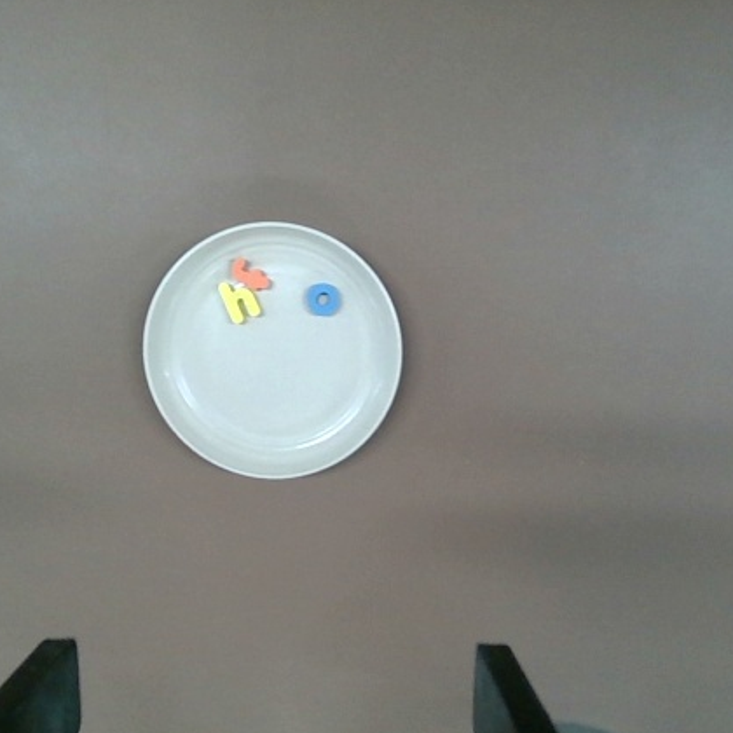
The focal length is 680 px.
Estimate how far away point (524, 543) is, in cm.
57.1
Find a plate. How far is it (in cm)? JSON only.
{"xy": [274, 393], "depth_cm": 54.7}
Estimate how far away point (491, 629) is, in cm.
58.9
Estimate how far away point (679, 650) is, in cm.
58.8
